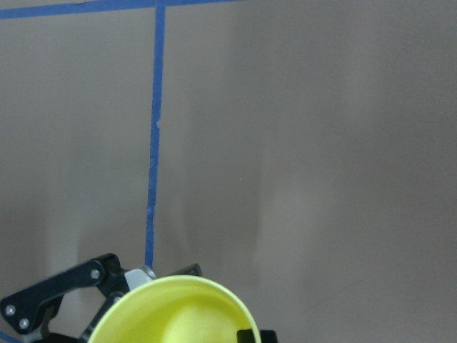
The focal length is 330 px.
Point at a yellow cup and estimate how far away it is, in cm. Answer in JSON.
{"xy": [181, 309], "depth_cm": 19.2}
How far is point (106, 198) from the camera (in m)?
0.334
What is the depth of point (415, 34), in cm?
21.3
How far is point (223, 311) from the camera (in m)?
0.191
